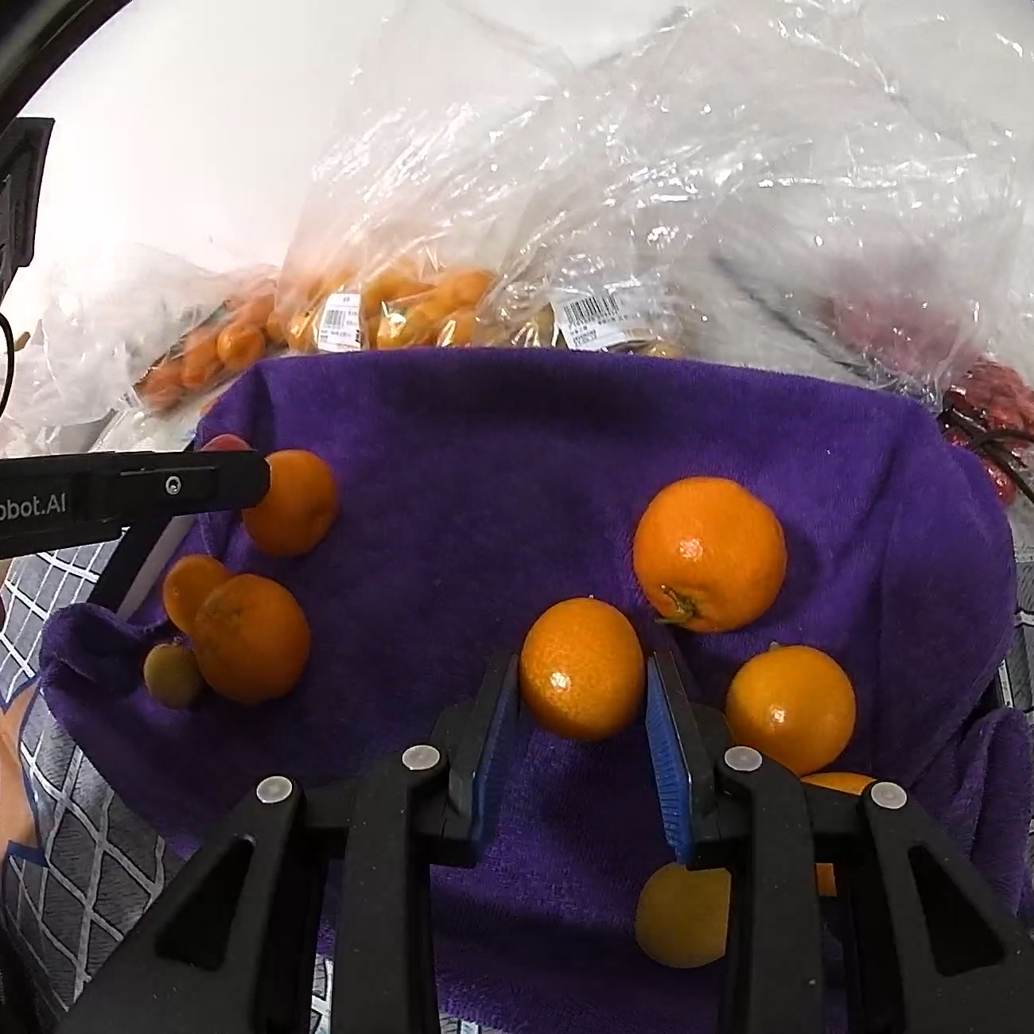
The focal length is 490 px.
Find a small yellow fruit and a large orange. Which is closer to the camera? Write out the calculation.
Small yellow fruit: pixel (681, 917), depth ≈ 7.9 cm
Large orange: pixel (707, 543), depth ≈ 11.9 cm
Compare the depths: 7.9 < 11.9
Closer to the camera: small yellow fruit
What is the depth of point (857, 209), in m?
0.12
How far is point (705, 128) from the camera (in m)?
0.13
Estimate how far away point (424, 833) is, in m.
0.06
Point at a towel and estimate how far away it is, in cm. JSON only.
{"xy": [499, 479], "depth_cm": 18.5}
